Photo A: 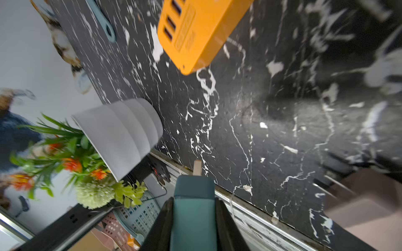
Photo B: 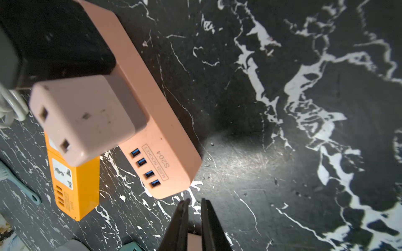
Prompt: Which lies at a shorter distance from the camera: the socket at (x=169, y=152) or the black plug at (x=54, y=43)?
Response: Of the socket at (x=169, y=152) and the black plug at (x=54, y=43), the lower depth value goes to the black plug.

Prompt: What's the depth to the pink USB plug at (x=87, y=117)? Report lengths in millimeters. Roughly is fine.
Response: The pink USB plug at (x=87, y=117) appears at a camera distance of 74 mm.

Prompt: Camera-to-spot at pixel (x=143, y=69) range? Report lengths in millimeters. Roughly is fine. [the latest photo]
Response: The distance from the camera to the spot at pixel (x=143, y=69) comes out to 123 mm.

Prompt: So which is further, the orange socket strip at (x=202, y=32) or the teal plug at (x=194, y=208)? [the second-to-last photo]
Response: Between the orange socket strip at (x=202, y=32) and the teal plug at (x=194, y=208), the greater distance from the camera belongs to the orange socket strip.

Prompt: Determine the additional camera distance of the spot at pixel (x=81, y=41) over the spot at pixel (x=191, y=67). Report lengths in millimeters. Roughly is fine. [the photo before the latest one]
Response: Seen from the camera, the spot at pixel (x=81, y=41) lies further off than the spot at pixel (x=191, y=67) by about 253 mm.

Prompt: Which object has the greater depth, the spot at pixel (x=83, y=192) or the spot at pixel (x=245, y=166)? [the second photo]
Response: For the spot at pixel (x=83, y=192) versus the spot at pixel (x=245, y=166), the deeper object is the spot at pixel (x=83, y=192).

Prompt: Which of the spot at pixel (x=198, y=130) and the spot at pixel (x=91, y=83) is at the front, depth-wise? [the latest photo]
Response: Of the spot at pixel (x=198, y=130) and the spot at pixel (x=91, y=83), nearest the camera position is the spot at pixel (x=91, y=83).

